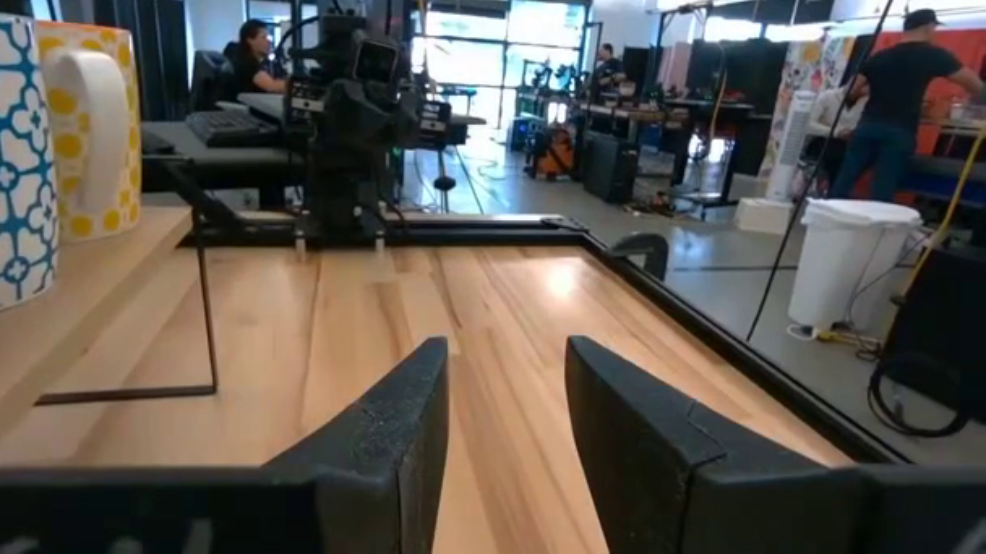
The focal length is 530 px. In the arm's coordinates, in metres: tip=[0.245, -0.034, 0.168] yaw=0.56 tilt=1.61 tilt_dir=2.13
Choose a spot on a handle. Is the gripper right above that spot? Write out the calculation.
Handle: at (83, 70)
Spot straight below the gripper: below the image
Offset right in the image ≈ -0.182 m
Offset up in the image ≈ 0.148 m
Image right, in the arm's axes = (cos(yaw), sin(yaw)) = (cos(0.56), sin(0.56)) = (0.847, 0.531)
Image up, in the arm's axes = (-sin(yaw), cos(yaw)) = (-0.531, 0.847)
Move = offset right * image right + offset up * image up = -0.182 * (0.847, 0.531) + 0.148 * (-0.531, 0.847) = (-0.233, 0.029) m
New position = tip + move = (0.245, -0.034) + (-0.233, 0.029) = (0.012, -0.005) m
Distance to move = sqrt((-0.233)^2 + 0.029^2) = 0.235 m
Lined up (within 0.02 m)? 0.235 >= 0.02, so no
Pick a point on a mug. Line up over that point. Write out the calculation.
Mug: at (4, 237)
Spot straight below the gripper: below the image
Offset right in the image ≈ -0.179 m
Offset up in the image ≈ 0.087 m
Image right, in the arm's axes = (cos(yaw), sin(yaw)) = (cos(0.56), sin(0.56)) = (0.847, 0.531)
Image up, in the arm's axes = (-sin(yaw), cos(yaw)) = (-0.531, 0.847)
Move = offset right * image right + offset up * image up = -0.179 * (0.847, 0.531) + 0.087 * (-0.531, 0.847) = (-0.198, -0.021) m
New position = tip + move = (0.245, -0.034) + (-0.198, -0.021) = (0.047, -0.055) m
Distance to move = sqrt((-0.198)^2 + (-0.021)^2) = 0.199 m
Lined up before moving (within 0.02 m)? 0.199 >= 0.02, so no
